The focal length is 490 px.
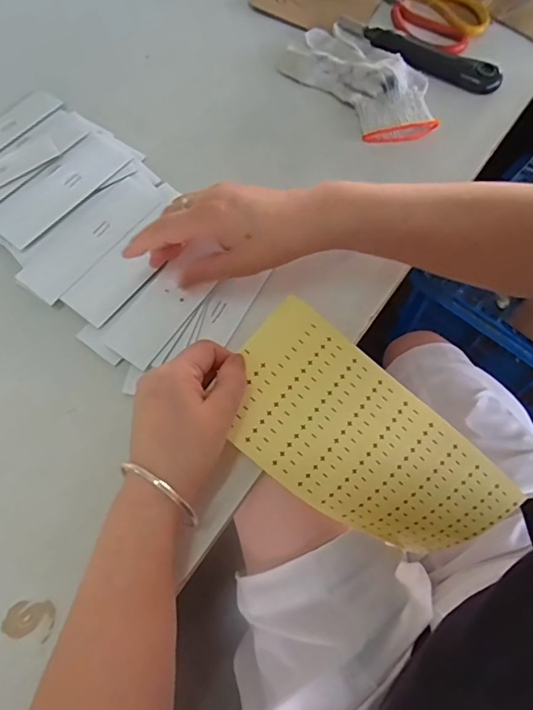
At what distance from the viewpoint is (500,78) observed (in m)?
0.500

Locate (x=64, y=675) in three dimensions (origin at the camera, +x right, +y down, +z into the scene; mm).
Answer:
(-107, 170, 259)

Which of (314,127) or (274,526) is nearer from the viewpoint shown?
(274,526)

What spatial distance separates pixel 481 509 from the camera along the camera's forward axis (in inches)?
15.10

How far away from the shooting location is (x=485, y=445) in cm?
53.7

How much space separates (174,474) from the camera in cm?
29.3

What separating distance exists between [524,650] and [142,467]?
0.234 metres

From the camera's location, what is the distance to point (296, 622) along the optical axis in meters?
0.364

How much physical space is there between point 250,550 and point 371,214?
272 mm

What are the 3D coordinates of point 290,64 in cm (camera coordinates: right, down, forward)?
(2.6, -30.5, 51.4)

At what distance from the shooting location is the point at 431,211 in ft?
1.109

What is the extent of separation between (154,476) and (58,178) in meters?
0.306

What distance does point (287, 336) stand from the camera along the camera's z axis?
36.2cm

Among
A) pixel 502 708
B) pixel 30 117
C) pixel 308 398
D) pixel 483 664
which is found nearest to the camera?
pixel 502 708

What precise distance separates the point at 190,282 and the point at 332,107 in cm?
26.1

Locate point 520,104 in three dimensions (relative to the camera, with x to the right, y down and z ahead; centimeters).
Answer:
(26.4, -26.0, 50.9)

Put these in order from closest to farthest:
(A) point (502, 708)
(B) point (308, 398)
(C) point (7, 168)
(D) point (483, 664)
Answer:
(A) point (502, 708) → (D) point (483, 664) → (B) point (308, 398) → (C) point (7, 168)

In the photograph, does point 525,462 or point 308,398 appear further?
point 525,462

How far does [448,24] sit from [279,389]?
458 mm

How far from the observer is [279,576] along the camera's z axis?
372 mm

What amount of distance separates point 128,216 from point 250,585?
1.064 feet

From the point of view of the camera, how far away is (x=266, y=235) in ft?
1.129

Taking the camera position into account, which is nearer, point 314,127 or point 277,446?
point 277,446
